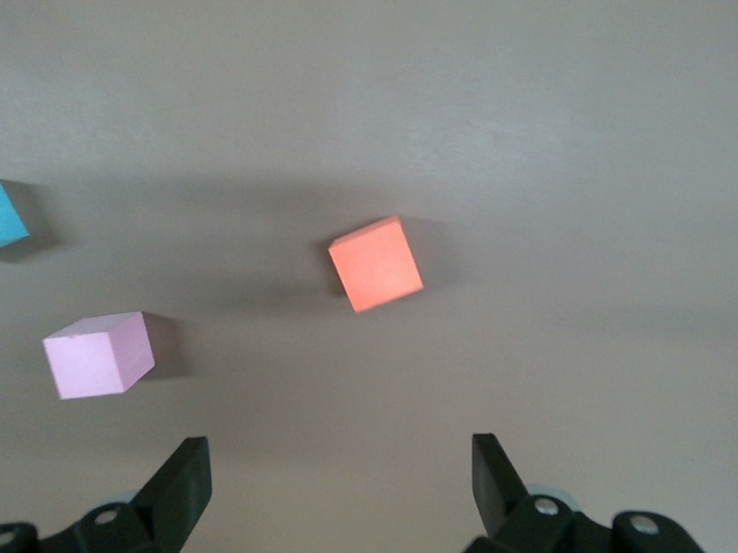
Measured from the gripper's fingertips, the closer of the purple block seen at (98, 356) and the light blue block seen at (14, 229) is the purple block.
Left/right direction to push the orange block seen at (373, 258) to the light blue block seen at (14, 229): left.
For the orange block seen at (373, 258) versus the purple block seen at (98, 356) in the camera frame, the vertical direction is up.
